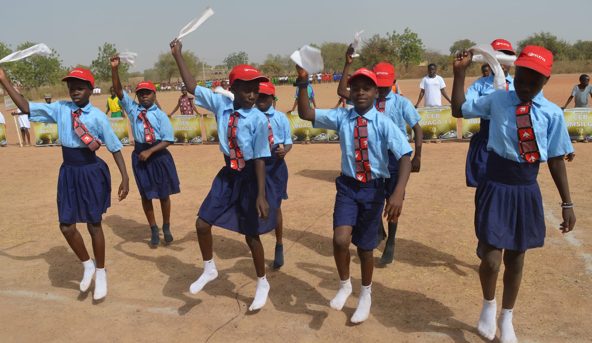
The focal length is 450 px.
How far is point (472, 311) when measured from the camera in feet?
13.6

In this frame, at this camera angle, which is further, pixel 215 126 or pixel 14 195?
pixel 215 126

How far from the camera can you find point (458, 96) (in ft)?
12.0

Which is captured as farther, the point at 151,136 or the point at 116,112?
the point at 116,112

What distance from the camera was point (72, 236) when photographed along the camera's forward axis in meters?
4.58

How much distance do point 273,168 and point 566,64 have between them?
4731 centimetres

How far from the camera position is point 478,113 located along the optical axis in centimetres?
357

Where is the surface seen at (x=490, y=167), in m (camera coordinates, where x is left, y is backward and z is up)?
(-1.55, -3.59, 0.04)

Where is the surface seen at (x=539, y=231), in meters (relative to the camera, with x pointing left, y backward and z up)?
(-1.89, -3.47, -0.46)

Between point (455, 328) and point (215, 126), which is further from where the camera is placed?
point (215, 126)

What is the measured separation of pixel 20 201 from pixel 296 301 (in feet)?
22.8

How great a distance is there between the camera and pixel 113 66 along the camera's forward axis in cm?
497

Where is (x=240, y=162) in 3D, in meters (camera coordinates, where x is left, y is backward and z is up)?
(0.51, -4.10, 0.08)

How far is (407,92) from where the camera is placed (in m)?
32.2

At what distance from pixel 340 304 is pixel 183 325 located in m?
1.46

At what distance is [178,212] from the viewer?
7777mm

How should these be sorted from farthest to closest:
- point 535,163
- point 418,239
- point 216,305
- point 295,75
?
point 295,75
point 418,239
point 216,305
point 535,163

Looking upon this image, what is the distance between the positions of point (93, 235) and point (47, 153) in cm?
1187

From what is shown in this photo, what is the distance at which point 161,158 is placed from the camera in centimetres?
621

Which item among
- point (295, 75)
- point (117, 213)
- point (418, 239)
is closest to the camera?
point (418, 239)

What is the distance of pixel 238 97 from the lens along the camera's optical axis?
159 inches

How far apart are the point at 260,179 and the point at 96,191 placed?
1850 mm

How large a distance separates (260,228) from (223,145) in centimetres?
83
